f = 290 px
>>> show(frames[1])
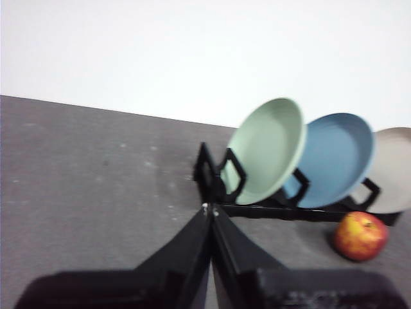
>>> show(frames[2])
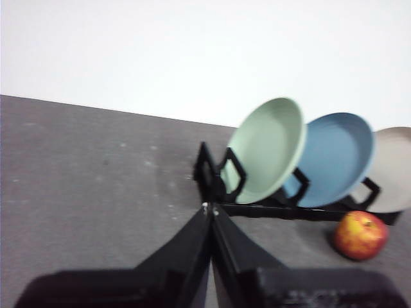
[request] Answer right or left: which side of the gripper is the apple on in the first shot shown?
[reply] Right.
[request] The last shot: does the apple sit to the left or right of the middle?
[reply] Right.
